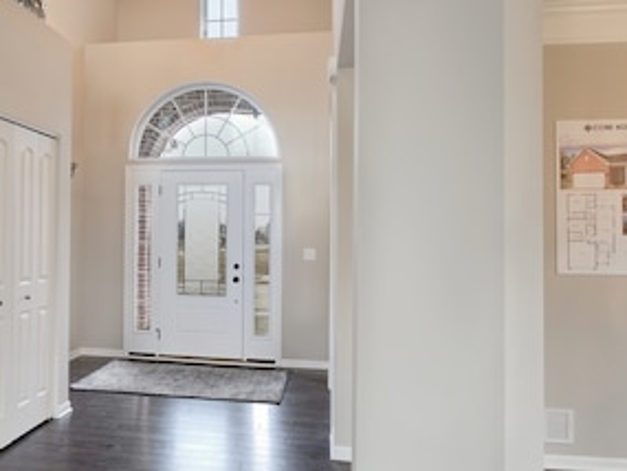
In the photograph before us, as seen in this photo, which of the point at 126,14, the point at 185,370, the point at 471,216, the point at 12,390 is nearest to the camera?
the point at 471,216

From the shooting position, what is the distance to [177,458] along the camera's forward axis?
331cm

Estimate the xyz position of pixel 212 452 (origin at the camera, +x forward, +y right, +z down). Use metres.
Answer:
(3.45, -0.69, 1.39)

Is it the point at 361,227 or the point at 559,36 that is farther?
the point at 559,36

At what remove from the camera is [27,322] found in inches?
140

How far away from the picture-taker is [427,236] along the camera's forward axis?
143 cm

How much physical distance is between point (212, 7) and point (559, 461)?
6139 mm

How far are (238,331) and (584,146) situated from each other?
3717 millimetres

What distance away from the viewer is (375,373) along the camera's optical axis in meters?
1.50

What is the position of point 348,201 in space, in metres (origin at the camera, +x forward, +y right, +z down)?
(3.44, 0.19, -0.23)

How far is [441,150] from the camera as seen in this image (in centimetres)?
141

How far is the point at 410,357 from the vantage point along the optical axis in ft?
4.79

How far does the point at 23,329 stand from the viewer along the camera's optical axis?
3506mm

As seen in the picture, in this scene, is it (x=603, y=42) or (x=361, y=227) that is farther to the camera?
(x=603, y=42)

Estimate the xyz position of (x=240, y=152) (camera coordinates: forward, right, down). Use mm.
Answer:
(5865, -864, -934)

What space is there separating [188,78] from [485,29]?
5.00 meters

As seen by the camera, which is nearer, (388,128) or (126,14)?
(388,128)

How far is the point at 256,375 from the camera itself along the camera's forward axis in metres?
5.37

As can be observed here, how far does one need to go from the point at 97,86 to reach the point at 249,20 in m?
2.18

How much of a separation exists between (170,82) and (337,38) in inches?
121

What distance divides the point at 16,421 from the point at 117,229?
2.81m

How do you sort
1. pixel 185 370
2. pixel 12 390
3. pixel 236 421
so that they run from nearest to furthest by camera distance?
pixel 12 390 < pixel 236 421 < pixel 185 370

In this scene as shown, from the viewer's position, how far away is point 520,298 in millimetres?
1366
